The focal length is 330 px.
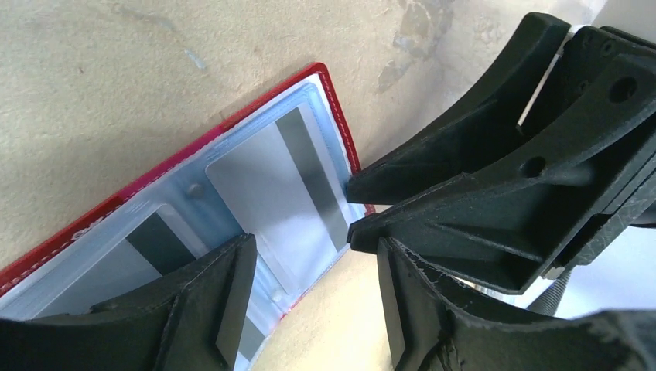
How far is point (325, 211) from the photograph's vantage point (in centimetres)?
18.3

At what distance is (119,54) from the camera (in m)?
0.107

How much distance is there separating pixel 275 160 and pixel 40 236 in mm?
88

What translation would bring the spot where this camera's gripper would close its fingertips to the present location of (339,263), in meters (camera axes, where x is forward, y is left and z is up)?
(0.056, -0.012, -0.022)

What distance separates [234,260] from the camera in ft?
0.385

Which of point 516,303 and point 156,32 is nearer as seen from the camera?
point 156,32

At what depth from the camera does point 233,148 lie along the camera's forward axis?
0.457 feet

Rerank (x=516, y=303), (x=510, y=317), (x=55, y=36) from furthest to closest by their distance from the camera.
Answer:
(x=516, y=303), (x=55, y=36), (x=510, y=317)

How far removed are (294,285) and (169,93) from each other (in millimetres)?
113

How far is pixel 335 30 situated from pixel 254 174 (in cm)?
8.2

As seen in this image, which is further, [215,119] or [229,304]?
[215,119]

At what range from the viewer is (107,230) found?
4.52 inches

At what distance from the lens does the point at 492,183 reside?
0.124 m

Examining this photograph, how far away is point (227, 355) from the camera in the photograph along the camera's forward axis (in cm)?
11.0

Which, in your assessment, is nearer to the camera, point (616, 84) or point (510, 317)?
point (510, 317)

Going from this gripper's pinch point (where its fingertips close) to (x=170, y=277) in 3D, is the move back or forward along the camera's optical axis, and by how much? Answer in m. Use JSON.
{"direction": "back", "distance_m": 0.056}

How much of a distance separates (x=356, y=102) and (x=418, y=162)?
0.159 ft

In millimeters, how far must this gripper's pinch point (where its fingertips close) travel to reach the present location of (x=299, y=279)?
44

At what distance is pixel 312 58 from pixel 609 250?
2.449 ft

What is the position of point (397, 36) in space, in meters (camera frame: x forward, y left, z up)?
(0.196, -0.038, 0.090)

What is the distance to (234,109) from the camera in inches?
5.41

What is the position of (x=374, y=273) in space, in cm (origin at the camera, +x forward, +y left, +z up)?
(23.3, -2.9, -5.9)

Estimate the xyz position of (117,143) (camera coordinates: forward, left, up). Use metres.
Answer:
(0.112, 0.073, 0.015)

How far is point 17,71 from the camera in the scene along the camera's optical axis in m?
0.092

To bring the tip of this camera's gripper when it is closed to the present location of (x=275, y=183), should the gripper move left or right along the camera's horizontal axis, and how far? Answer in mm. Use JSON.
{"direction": "left", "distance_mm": 19}

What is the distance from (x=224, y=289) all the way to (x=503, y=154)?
0.147m

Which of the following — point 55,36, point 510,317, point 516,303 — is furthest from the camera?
point 516,303
